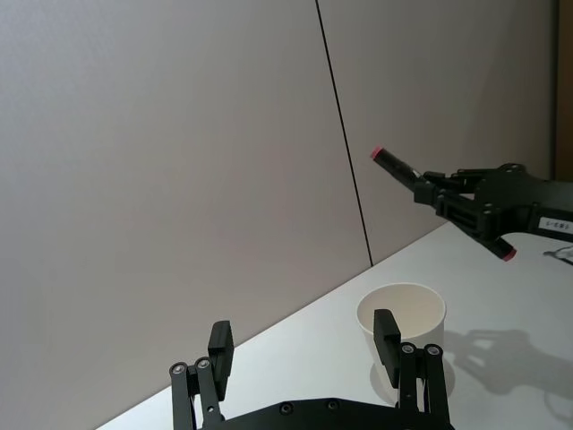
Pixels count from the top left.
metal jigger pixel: metal jigger not visible
pen holder pixel: <403, 315>
